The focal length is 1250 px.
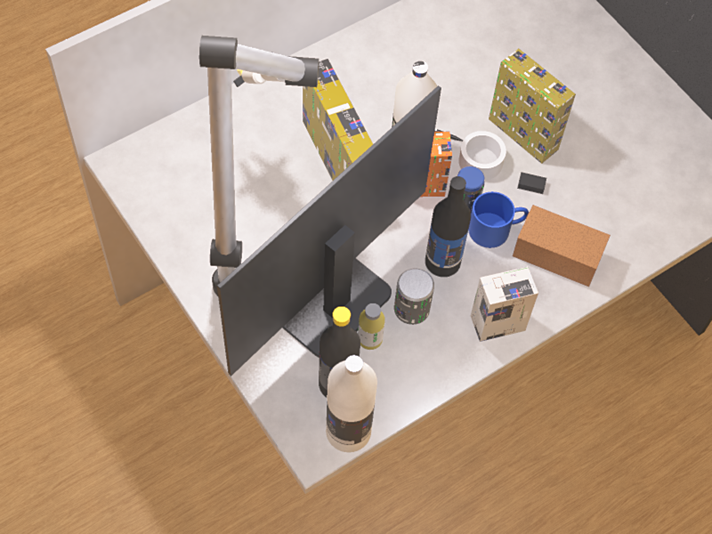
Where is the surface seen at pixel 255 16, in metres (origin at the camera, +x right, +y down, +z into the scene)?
(-0.215, -0.537, 2.679)

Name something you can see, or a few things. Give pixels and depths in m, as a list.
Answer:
- block [531,182]: 2.696 m
- bottle [351,404]: 2.198 m

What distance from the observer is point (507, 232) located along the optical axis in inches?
102.75

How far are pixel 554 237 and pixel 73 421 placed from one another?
4.391ft

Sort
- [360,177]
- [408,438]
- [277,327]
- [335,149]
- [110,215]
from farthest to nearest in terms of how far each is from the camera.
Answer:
[408,438] > [110,215] > [335,149] > [277,327] > [360,177]

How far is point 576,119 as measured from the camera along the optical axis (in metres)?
2.807

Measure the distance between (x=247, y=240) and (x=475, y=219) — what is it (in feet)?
1.568

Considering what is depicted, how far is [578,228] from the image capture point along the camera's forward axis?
2.575 m

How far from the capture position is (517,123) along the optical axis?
2717mm

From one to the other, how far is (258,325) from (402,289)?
317mm

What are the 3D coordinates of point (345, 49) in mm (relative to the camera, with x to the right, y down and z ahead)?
(-24, -502, 2881)

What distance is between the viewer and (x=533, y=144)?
107.11 inches

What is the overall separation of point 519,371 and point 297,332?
0.933 m

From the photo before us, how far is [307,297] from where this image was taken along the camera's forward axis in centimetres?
241.9

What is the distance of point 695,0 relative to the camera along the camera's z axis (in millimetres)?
2664

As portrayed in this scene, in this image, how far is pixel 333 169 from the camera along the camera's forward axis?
8.728 ft

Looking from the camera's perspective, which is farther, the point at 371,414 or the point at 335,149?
the point at 335,149

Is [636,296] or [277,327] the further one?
[636,296]
